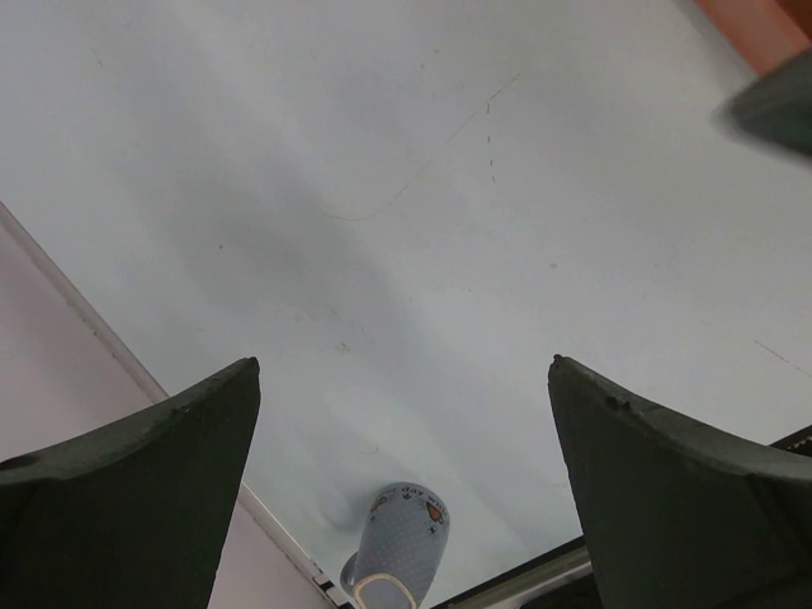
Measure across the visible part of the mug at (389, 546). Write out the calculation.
Physical size ≈ 6.2 cm
Edges: (362, 534), (437, 569)
Apparent size = sqrt((437 - 362)^2 + (569 - 534)^2) = 83 px
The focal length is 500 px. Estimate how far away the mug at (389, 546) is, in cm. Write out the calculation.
Depth = focal length * physical size / apparent size = 500 * 6.2 / 83 = 37.3 cm
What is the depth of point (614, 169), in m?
0.320
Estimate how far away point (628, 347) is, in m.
0.349
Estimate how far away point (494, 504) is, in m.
0.406
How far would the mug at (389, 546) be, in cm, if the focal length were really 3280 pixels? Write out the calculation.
Depth = focal length * physical size / apparent size = 3280 * 6.2 / 83 = 245.0 cm
